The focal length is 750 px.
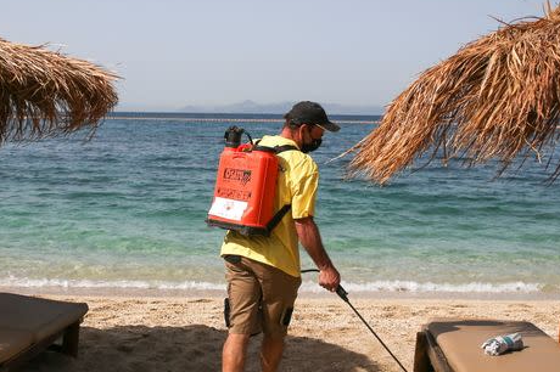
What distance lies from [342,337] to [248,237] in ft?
6.71

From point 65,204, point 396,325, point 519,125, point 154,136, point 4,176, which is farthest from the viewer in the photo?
point 154,136

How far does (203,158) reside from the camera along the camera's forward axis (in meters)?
28.1

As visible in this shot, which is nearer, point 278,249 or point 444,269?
point 278,249

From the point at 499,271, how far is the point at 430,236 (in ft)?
8.36

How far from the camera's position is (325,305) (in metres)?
6.84

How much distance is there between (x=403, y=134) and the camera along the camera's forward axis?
4002 mm

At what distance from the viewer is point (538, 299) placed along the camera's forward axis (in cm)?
828

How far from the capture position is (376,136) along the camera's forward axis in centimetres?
418

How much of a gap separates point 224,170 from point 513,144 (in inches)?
57.5

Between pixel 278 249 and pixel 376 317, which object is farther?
pixel 376 317

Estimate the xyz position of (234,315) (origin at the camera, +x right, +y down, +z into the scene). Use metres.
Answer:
(-0.24, 0.69, 3.95)

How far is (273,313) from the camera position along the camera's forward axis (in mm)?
3987

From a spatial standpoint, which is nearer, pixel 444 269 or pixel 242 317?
pixel 242 317

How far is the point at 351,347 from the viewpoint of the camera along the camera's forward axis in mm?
5388

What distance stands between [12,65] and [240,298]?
176 cm

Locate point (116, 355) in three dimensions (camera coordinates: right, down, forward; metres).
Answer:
(-1.10, 1.14, 4.99)

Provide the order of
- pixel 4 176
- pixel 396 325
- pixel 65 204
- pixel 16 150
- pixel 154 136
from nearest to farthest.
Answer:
pixel 396 325 → pixel 65 204 → pixel 4 176 → pixel 16 150 → pixel 154 136

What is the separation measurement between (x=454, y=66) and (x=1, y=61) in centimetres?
241

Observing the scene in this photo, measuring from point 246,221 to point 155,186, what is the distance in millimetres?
15413

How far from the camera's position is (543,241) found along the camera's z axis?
12134 mm

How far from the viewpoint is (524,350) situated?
3.75 meters

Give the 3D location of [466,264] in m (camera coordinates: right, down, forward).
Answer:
(2.49, 1.05, 10.16)
